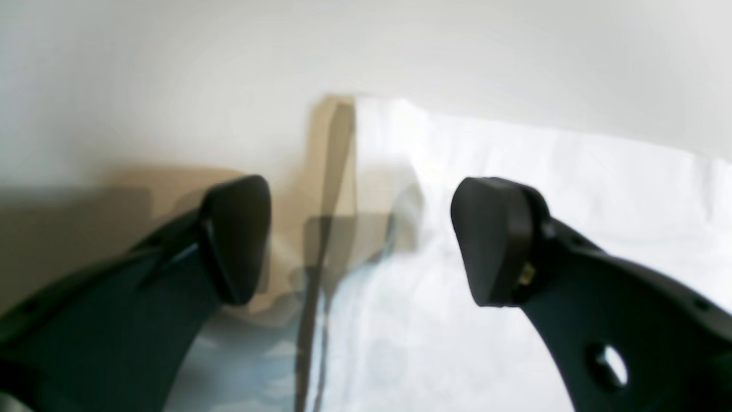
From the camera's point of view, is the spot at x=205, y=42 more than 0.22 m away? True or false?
False.
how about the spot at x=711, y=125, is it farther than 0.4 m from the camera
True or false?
False.
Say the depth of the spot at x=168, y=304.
0.066 m.
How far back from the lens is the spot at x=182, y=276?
0.068 m.
